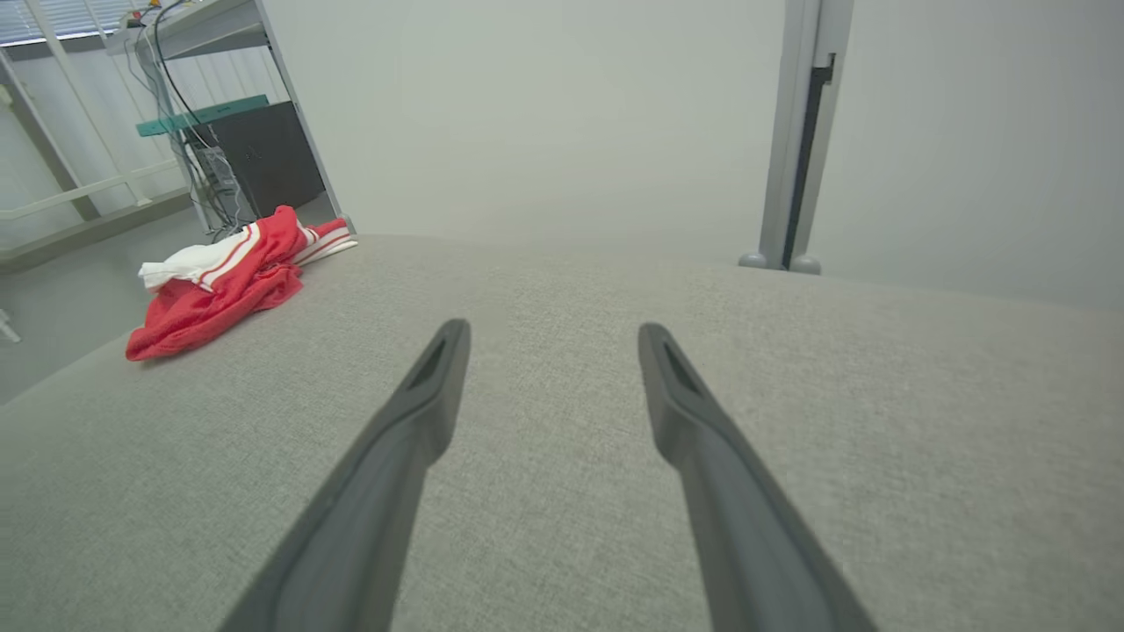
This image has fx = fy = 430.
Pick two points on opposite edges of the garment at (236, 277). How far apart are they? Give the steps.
Actual size ≈ 22.7 cm
Edge pixels: (146, 316), (348, 230)
Size in the image = √((348 − 146)² + (316 − 230)²) = 220 px
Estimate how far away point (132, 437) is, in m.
0.270
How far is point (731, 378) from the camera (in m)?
0.240
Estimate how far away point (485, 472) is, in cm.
20.9
